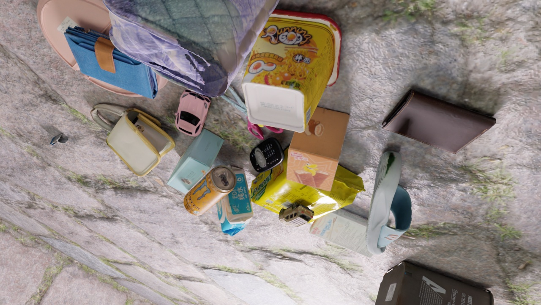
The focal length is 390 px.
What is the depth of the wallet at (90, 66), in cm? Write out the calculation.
Edge pixels: (68, 43), (156, 75)
Real size parallel to the image plane ≈ 15.0 cm
Apparent size = √((156 - 68)² + (75 - 43)²) = 94 px
Distance from the camera = focal length · real size / apparent size = 390 · 15.0 / 94 = 62.2 cm
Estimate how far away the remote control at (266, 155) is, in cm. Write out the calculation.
Edge pixels: (251, 164), (281, 146)
Real size parallel to the image plane ≈ 6.5 cm
Apparent size = √((281 - 251)² + (164 - 146)²) = 35 px
Distance from the camera = focal length · real size / apparent size = 390 · 6.5 / 35 = 72.4 cm
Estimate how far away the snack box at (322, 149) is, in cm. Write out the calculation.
Edge pixels: (325, 108), (306, 185)
Real size parallel to the image plane ≈ 12.8 cm
Apparent size = √((325 - 306)² + (185 - 108)²) = 79 px
Distance from the camera = focal length · real size / apparent size = 390 · 12.8 / 79 = 63.2 cm
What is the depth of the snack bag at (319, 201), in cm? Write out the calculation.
Edge pixels: (259, 173), (352, 203)
Real size parallel to the image plane ≈ 19.8 cm
Apparent size = √((352 - 259)² + (203 - 173)²) = 98 px
Distance from the camera = focal length · real size / apparent size = 390 · 19.8 / 98 = 78.8 cm
